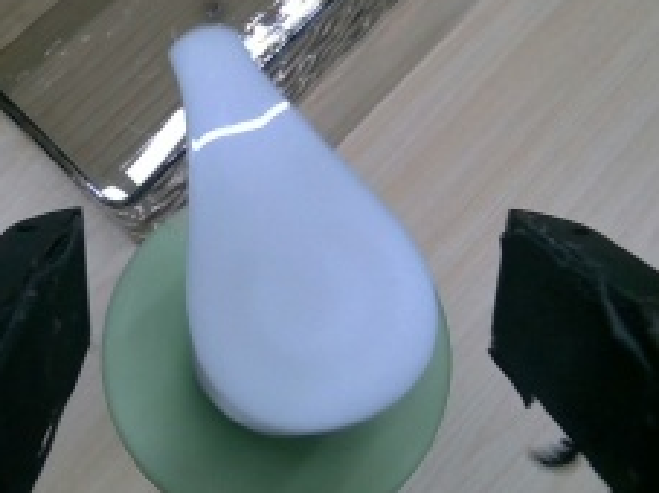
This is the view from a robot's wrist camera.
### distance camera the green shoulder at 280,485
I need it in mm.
135 mm, roughly.

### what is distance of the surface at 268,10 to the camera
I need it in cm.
36.5 cm or so.

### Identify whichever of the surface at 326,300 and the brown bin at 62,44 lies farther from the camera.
The brown bin at 62,44 is the farther one.

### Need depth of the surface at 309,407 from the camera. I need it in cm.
The camera is 10.9 cm from the surface at 309,407.

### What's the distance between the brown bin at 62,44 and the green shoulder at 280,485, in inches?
12.0 in

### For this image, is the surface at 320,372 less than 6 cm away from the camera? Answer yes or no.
no

